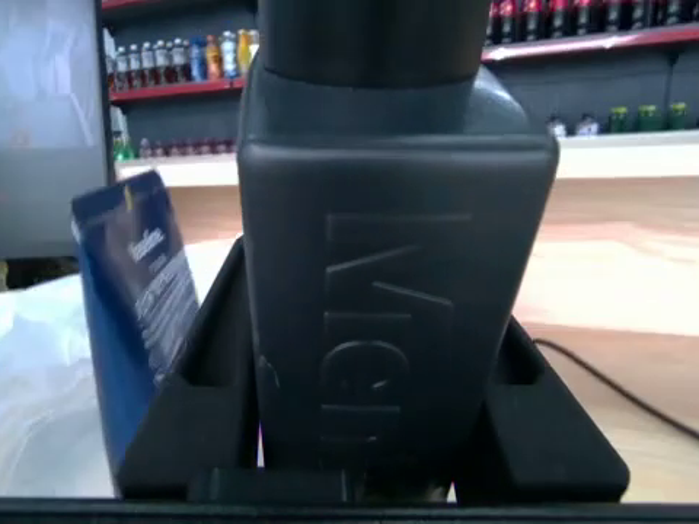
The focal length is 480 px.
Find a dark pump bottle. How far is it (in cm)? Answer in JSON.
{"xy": [396, 159], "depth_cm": 5.3}
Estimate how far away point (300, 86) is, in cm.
6.1
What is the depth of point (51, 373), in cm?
22.0
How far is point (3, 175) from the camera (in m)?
0.460
